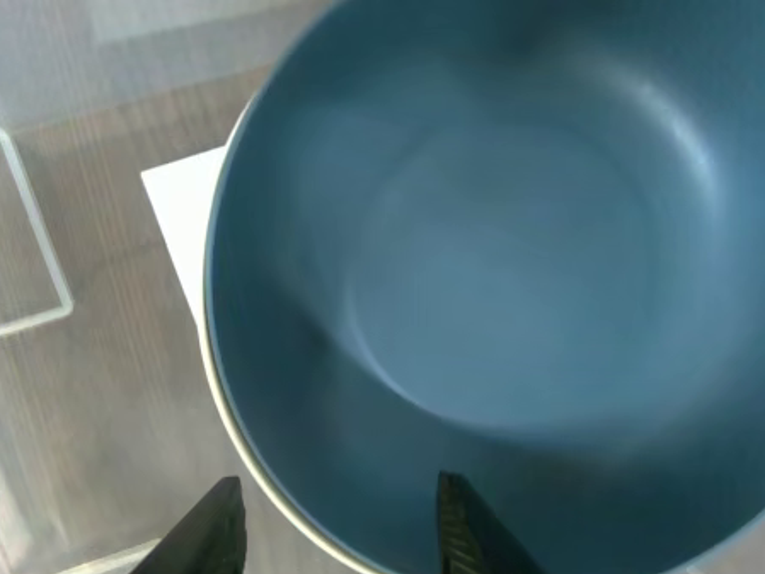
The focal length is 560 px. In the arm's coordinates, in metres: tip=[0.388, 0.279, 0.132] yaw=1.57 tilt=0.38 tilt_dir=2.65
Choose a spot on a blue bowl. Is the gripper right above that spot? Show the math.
Blue bowl: at (542, 239)
Going straight down, the gripper lands at: (278, 386)
Gap right in the image ≈ 0.105 m
Gap up in the image ≈ 0.049 m
Image right, in the arm's axes = (cos(yaw), sin(yaw)) = (cos(1.57), sin(1.57)) = (0.001, 1.000)
Image up, in the arm's axes = (-sin(yaw), cos(yaw)) = (-1.000, 0.001)
Move = gap right × image right + gap up × image up = 0.105 × (0.001, 1.000) + 0.049 × (-1.000, 0.001) = (-0.049, 0.105) m
New position = tip + move = (0.388, 0.279) + (-0.049, 0.105) = (0.339, 0.384) m
Distance to move = √((-0.049)² + 0.105²) = 0.116 m
Lined up (within 0.02 m)? 0.116 ≥ 0.02, so no
